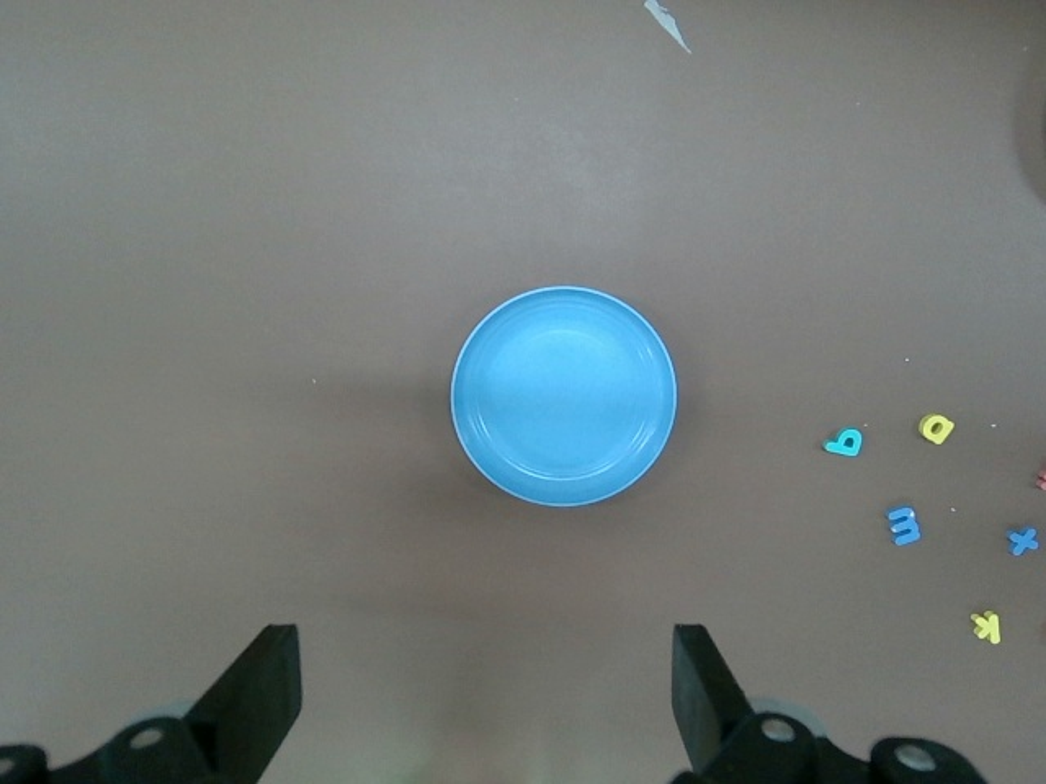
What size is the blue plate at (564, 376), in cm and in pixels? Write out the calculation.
Actual size ~ 19.6 cm
Edges: (451, 396), (675, 396)
Size in pixels = 675 - 451 = 224 px
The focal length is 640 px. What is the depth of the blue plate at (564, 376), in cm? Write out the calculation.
Depth = focal length * actual size / size in pixels = 640 * 19.6 / 224 = 56.0 cm
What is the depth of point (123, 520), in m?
0.598
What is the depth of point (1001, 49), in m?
0.518
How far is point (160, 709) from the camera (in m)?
0.638
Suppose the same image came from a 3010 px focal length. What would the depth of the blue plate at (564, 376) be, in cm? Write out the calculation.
Depth = focal length * actual size / size in pixels = 3010 * 19.6 / 224 = 263.4 cm
